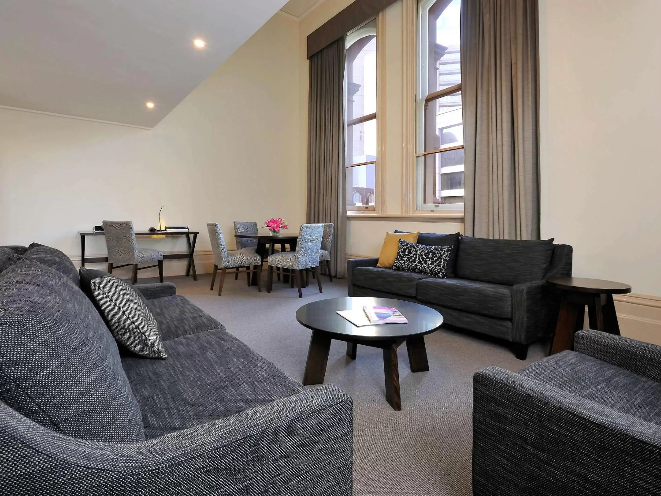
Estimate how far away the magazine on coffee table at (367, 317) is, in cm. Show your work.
Edge pixels: (336, 312), (407, 322)
Real span: about 38.7 cm
Span in pixels = sqrt((407 - 336)^2 + (322 - 312)^2) = 72 px
Focal length: about 360 px
Distance = focal length * real span / span in pixels = 360 * 38.7 / 72 = 193.5 cm
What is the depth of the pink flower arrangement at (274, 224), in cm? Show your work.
Edge pixels: (261, 227), (288, 227)
Real span: about 36.4 cm
Span in pixels = 288 - 261 = 27 px
Distance = focal length * real span / span in pixels = 360 * 36.4 / 27 = 485.3 cm
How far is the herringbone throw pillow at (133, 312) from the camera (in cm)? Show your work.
Edge pixels: (108, 275), (150, 358)
Real span: about 34.1 cm
Span in pixels = sqrt((150 - 108)^2 + (358 - 275)^2) = 93 px
Distance = focal length * real span / span in pixels = 360 * 34.1 / 93 = 132.0 cm
